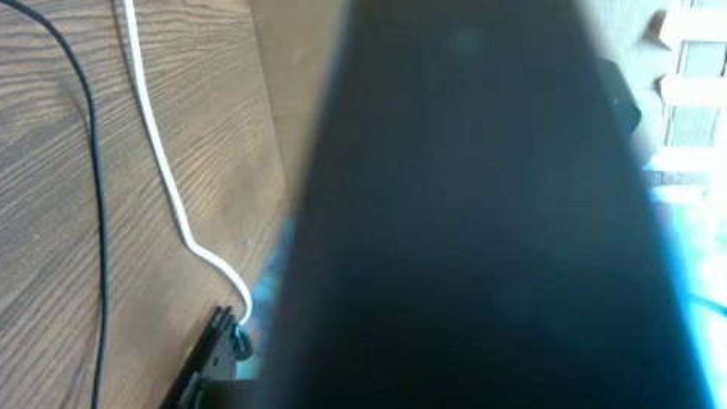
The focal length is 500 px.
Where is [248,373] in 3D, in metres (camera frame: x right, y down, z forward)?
(-0.156, 0.230, 0.677)

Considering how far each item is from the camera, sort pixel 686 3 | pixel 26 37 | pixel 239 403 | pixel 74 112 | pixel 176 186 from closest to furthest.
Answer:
pixel 26 37 → pixel 74 112 → pixel 239 403 → pixel 176 186 → pixel 686 3

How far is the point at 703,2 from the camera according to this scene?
0.81m

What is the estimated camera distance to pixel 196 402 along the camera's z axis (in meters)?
0.52

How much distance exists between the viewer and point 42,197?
385mm

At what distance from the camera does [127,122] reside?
0.50 m

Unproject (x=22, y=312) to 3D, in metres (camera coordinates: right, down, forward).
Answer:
(-0.237, 0.075, 0.357)

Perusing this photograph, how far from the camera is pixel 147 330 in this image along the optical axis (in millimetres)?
501

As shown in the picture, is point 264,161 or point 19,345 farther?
point 264,161

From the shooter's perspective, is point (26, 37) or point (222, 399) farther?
point (222, 399)

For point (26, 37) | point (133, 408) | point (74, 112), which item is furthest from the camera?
point (133, 408)

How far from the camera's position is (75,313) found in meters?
0.41

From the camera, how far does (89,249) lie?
0.43 m

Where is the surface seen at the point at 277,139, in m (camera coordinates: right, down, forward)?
(-0.164, -0.124, 0.978)

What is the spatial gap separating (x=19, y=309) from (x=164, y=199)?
0.21 metres

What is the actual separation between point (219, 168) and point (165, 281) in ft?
0.67

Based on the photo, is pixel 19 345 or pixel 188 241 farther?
pixel 188 241

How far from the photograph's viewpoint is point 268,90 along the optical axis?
948 millimetres

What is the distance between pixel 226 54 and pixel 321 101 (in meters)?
0.23

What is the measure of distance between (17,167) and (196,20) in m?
0.37

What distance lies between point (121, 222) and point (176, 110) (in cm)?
17.4

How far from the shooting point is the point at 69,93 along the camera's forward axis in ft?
1.39

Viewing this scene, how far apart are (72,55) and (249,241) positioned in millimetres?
415
